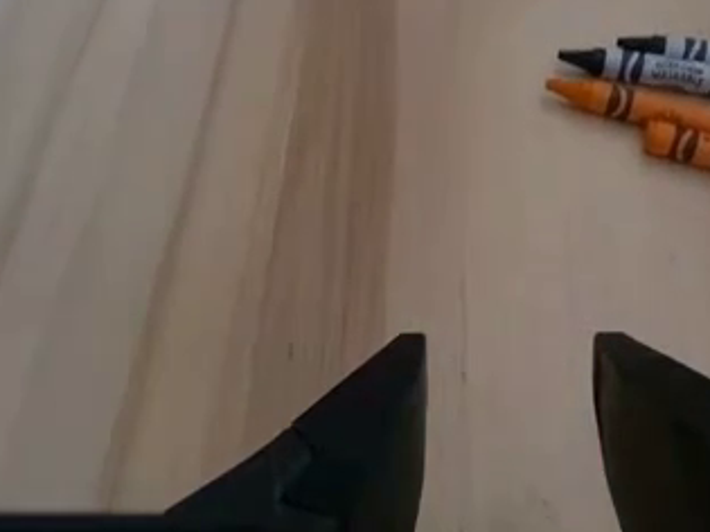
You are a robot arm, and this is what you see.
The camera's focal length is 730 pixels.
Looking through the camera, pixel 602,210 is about 7.1 in away.
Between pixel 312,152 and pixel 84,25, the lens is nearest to pixel 312,152.
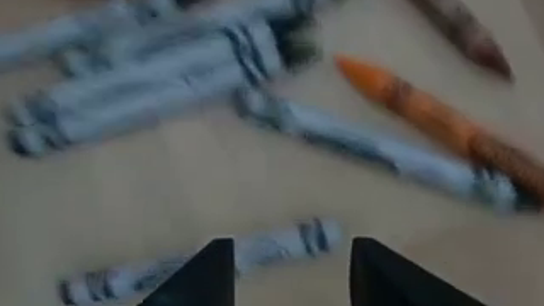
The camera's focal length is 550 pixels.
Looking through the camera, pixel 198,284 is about 3.2 in away.
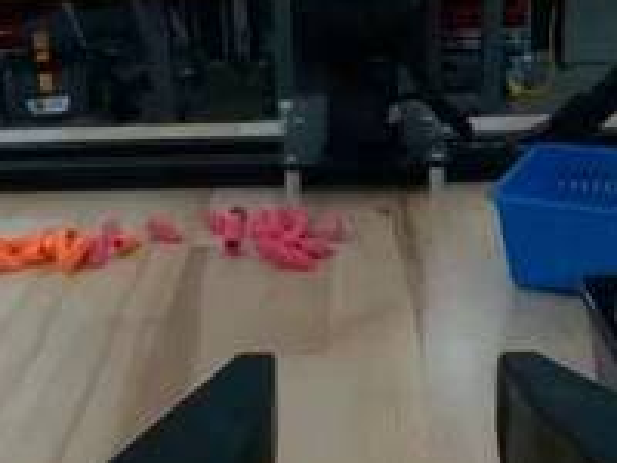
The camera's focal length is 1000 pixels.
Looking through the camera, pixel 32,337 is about 21.4 in away.
